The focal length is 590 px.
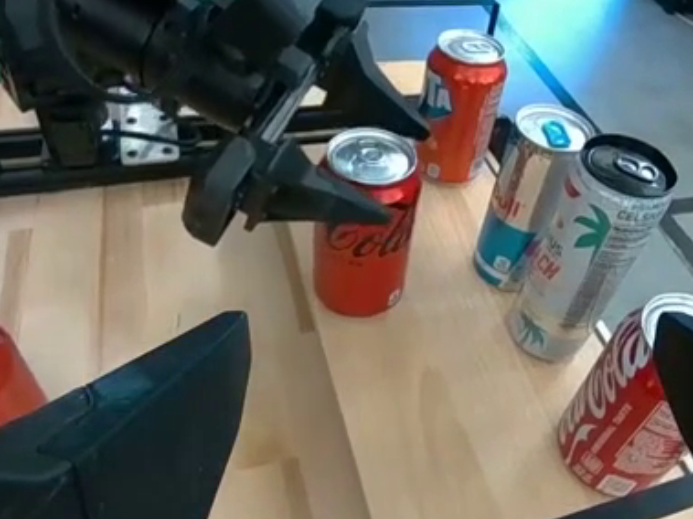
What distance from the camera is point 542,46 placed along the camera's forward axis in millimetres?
2559

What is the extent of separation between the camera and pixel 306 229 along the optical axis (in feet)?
1.574

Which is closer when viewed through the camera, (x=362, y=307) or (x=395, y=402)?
(x=395, y=402)

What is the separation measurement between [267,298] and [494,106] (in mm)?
240

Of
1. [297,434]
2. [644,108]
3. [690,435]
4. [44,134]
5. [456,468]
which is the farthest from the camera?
[644,108]

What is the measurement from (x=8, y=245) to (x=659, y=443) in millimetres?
499

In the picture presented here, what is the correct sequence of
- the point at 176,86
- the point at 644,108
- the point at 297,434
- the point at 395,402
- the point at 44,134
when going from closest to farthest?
the point at 176,86
the point at 395,402
the point at 297,434
the point at 44,134
the point at 644,108

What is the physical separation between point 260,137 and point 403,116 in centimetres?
10.7

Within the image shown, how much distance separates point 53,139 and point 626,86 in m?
2.401

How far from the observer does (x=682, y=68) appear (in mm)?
2502

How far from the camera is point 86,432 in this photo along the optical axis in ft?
0.221

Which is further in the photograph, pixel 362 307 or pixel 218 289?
pixel 218 289

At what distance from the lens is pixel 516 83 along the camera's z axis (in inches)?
91.69

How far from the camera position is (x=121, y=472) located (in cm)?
7.0

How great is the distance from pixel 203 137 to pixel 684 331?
1.819ft

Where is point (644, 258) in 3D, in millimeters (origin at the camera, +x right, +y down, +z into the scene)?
(888, -3, 1682)

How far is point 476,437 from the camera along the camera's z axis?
36.3 centimetres

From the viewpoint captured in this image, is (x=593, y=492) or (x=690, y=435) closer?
(x=690, y=435)

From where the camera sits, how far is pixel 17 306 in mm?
474

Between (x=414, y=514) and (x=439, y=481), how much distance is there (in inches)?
0.96

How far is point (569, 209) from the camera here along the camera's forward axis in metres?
0.319

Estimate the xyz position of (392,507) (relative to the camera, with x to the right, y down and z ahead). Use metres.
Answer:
(0.027, 0.138, 0.335)

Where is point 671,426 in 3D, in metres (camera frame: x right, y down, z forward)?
(0.157, 0.081, 0.272)
